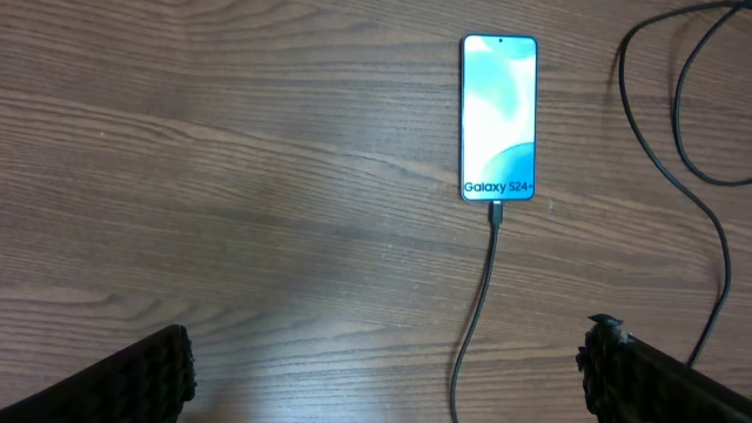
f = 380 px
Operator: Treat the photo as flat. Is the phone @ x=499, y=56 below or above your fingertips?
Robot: Above
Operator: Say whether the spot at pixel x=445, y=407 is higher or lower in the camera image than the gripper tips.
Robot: Lower
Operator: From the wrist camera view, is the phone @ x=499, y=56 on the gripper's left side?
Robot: No
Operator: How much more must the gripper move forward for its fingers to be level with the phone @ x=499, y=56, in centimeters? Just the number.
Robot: 31.9
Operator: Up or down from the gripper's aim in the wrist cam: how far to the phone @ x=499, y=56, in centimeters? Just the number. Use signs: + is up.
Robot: 4.6
